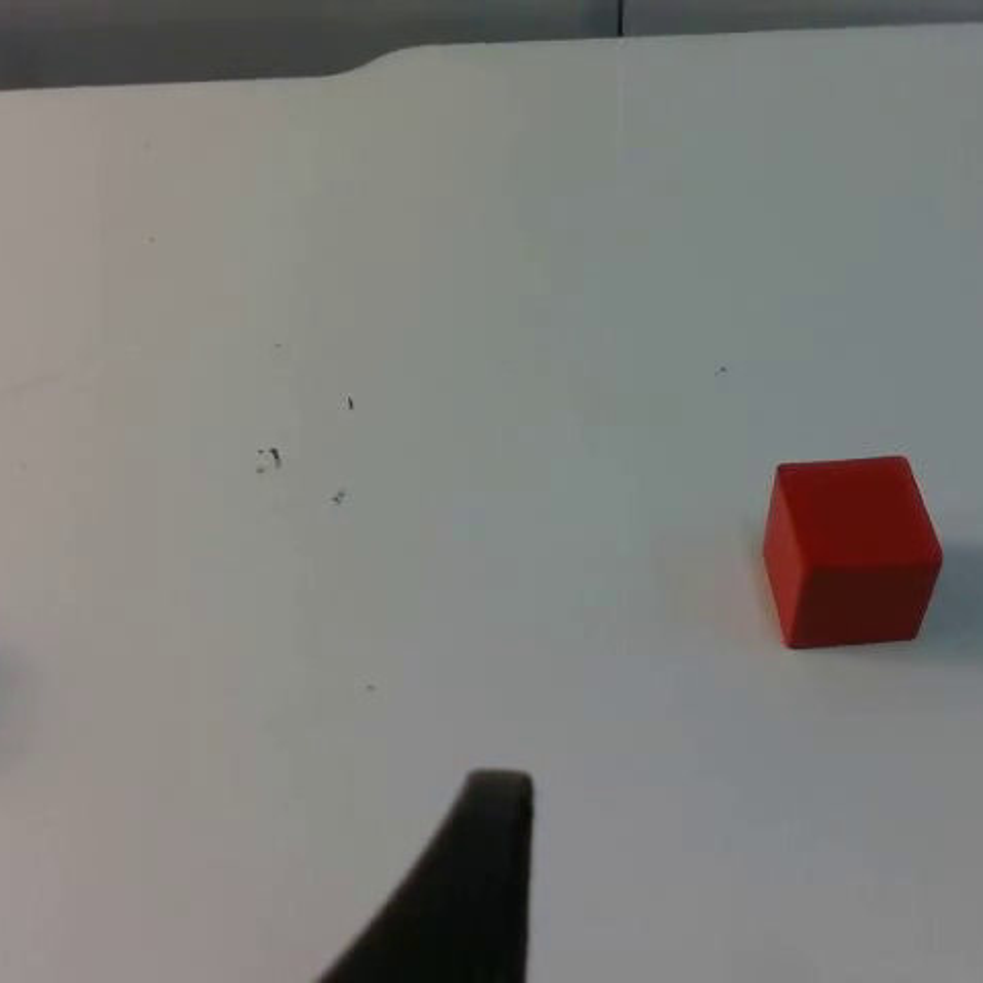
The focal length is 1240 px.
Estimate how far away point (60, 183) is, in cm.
66.2
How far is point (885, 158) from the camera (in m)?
0.679
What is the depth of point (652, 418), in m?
0.550
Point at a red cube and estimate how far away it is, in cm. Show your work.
Pixel: (855, 553)
Edge pixels: (846, 461), (858, 641)
Apparent span = sqrt((858 - 846)^2 + (641 - 461)^2) = 180 px
Physical span ≈ 6.7 cm
Distance = focal length * physical span / apparent span = 1240 * 6.7 / 180 = 46.2 cm
